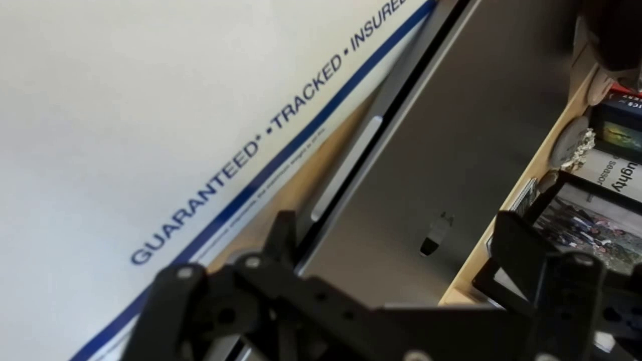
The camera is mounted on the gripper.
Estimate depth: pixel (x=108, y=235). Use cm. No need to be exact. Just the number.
11
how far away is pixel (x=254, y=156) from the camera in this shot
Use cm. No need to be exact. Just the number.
13
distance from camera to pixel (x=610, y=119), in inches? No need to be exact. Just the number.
17
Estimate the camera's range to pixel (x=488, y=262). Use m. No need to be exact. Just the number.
0.42
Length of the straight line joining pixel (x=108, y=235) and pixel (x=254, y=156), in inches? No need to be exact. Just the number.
2
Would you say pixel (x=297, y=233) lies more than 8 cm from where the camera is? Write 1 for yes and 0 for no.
1
